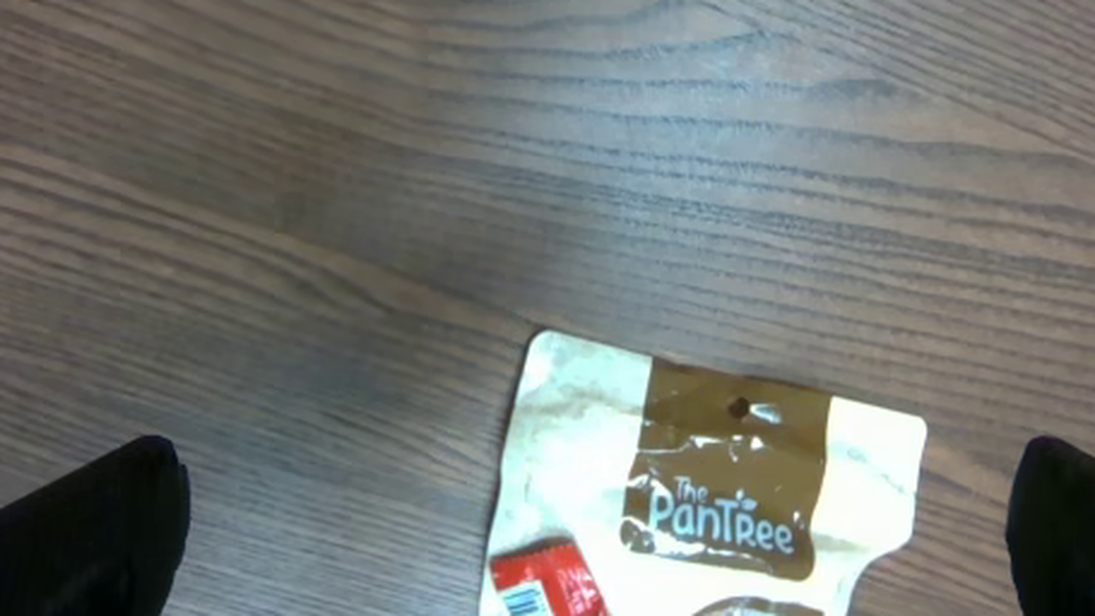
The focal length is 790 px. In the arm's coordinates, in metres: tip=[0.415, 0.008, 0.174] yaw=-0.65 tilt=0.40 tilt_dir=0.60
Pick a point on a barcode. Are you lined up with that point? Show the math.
Barcode: pixel (525, 602)
Where the gripper would land: (517, 264)
Gap right in the image ≈ 0.002 m
Gap up in the image ≈ -0.114 m
Image right, in the arm's axes = (cos(yaw), sin(yaw)) = (cos(-0.65), sin(-0.65)) = (0.796, -0.605)
Image up, in the arm's axes = (-sin(yaw), cos(yaw)) = (0.605, 0.796)
Move = gap right × image right + gap up × image up = 0.002 × (0.796, -0.605) + (-0.114) × (0.605, 0.796) = (-0.067, -0.092) m
Target = tip + move = (0.415, 0.008) + (-0.067, -0.092) = (0.348, -0.084) m
Length of the move = √((-0.067)² + (-0.092)²) = 0.114 m
Lined up (within 0.02 m)? 0.114 ≥ 0.02, so no
